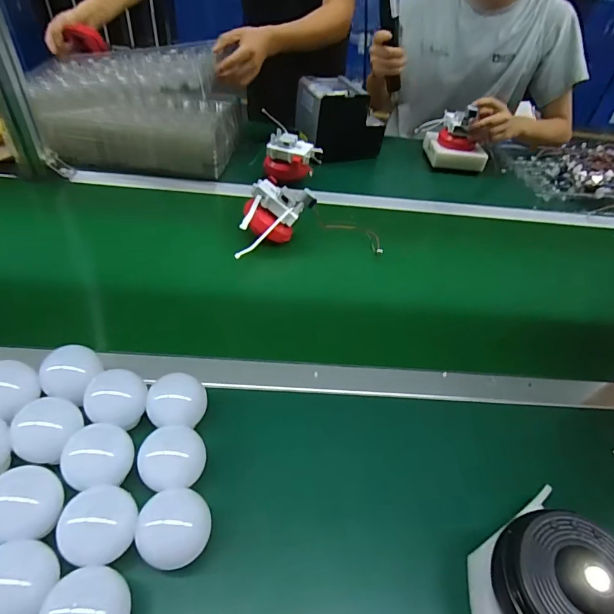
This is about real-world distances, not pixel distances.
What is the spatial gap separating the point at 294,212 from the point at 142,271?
1.452ft

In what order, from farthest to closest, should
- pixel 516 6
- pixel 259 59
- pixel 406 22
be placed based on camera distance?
1. pixel 406 22
2. pixel 516 6
3. pixel 259 59

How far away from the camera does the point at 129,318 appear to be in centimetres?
95.5

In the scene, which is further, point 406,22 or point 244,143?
point 406,22

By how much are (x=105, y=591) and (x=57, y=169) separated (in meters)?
0.73

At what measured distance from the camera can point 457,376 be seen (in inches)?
21.63

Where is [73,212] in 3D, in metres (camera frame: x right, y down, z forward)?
(-0.476, -0.193, 0.856)

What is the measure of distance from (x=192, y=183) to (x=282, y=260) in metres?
0.25

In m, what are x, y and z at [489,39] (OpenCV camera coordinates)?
(0.420, -0.617, 0.968)

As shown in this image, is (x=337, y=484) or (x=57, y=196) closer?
(x=337, y=484)

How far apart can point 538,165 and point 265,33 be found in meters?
0.69

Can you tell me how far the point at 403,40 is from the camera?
1064mm

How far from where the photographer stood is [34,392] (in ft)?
1.43

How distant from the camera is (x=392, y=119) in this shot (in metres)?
1.19

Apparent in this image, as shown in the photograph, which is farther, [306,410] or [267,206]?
[267,206]

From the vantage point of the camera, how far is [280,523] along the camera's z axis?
1.376ft

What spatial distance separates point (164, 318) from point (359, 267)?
1.542ft

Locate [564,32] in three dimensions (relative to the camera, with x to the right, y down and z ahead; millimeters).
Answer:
(572, -610, 934)

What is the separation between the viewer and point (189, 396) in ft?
1.43

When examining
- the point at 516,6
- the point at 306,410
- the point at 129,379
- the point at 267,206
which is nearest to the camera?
the point at 129,379

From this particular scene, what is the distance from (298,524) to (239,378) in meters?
0.18

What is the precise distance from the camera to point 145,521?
1.132ft

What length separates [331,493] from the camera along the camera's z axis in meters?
0.46
